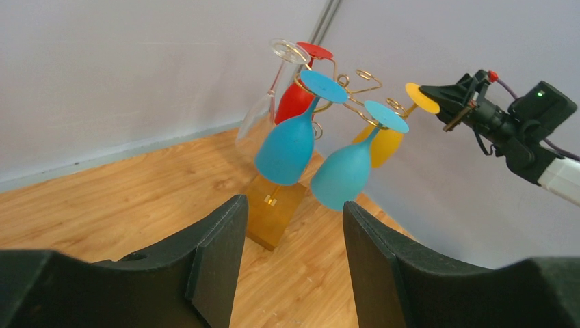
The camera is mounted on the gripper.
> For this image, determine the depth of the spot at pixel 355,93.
Approximately 34.1 inches.
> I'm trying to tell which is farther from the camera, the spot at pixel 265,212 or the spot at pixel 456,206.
The spot at pixel 456,206.
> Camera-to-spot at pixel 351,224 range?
Approximately 4.9 inches.
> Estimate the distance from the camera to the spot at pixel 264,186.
Approximately 27.3 inches.
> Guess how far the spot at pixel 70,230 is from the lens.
Approximately 18.3 inches.
